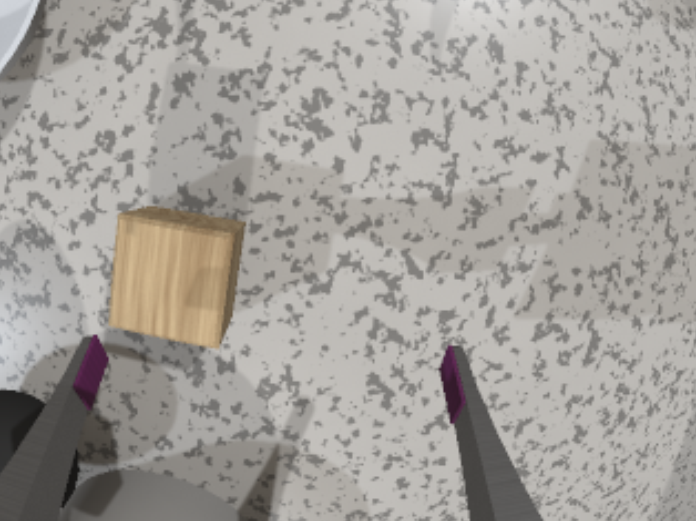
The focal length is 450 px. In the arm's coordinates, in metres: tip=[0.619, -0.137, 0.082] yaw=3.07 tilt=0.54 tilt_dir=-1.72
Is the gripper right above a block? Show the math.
Block: pixel (176, 273)
Spot straight below the gripper: (275, 294)
Offset right in the picture ≈ -0.027 m
Offset up in the picture ≈ 0.015 m
Picture right, in the arm's axes = (cos(yaw), sin(yaw)) = (cos(3.07), sin(3.07)) = (-0.997, 0.072)
Picture up, in the arm's axes = (-sin(yaw), cos(yaw)) = (-0.072, -0.997)
Move = offset right * picture right + offset up * picture up = -0.027 * (-0.997, 0.072) + 0.015 * (-0.072, -0.997) = (0.026, -0.017) m
Goal = tip + move = (0.619, -0.137) + (0.026, -0.017) = (0.645, -0.154) m
Distance to move = sqrt(0.026^2 + (-0.017)^2) = 0.031 m
Lined up (within 0.02 m)? 0.031 >= 0.02, so no
